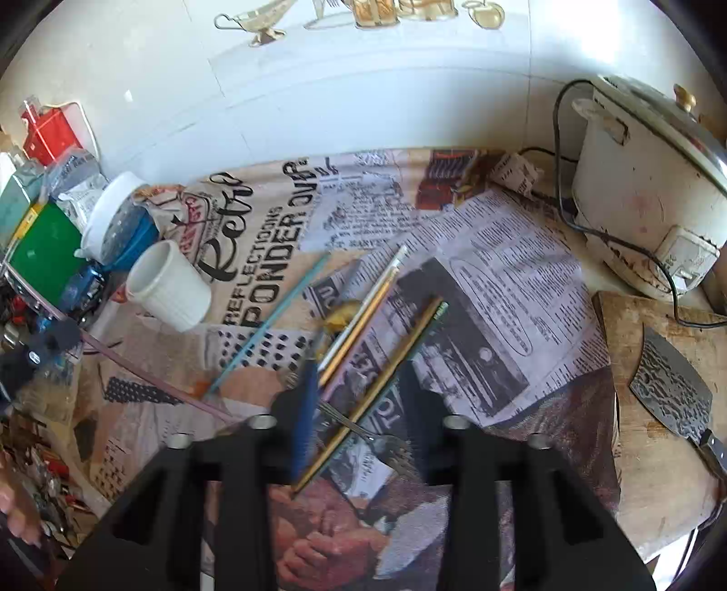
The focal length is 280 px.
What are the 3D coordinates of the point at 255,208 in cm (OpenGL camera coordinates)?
(-17.0, 15.5, -43.6)

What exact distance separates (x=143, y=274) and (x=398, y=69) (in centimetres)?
42.5

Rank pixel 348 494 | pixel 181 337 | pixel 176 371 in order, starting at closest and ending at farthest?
pixel 348 494 → pixel 176 371 → pixel 181 337

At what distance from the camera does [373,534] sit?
0.560 feet

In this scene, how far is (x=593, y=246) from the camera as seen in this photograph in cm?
25.1

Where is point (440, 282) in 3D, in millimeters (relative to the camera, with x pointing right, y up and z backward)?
(89, 19, -285)

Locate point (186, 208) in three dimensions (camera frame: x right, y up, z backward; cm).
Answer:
(-35.1, 18.9, -48.3)

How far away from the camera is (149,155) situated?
1.285 feet

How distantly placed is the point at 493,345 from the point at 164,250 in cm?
38.9

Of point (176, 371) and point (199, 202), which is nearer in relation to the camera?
point (176, 371)

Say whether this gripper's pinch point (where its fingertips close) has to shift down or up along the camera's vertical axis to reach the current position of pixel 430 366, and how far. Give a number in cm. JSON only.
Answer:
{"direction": "down", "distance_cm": 2.3}

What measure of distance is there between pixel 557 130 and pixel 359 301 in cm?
29.5

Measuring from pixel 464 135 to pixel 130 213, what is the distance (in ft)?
1.960

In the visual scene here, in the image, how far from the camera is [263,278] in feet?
1.123

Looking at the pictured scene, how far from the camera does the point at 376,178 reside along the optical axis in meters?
0.411

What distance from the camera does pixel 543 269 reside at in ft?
0.872

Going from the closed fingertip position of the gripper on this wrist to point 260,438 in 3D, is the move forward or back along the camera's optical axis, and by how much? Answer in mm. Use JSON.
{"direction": "back", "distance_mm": 61}

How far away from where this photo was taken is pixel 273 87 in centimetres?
30.4

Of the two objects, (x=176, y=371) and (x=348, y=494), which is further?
(x=176, y=371)

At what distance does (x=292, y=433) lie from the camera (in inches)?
2.86

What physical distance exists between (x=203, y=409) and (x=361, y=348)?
18.8 centimetres

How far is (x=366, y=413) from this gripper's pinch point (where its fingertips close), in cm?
11.9

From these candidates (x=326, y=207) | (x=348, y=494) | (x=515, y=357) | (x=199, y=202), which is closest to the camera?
(x=348, y=494)

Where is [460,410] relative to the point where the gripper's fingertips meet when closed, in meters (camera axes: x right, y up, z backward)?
(0.089, -0.057, -0.086)

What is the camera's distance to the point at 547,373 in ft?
0.692

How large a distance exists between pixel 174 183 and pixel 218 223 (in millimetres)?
168

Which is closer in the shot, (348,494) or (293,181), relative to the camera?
(348,494)
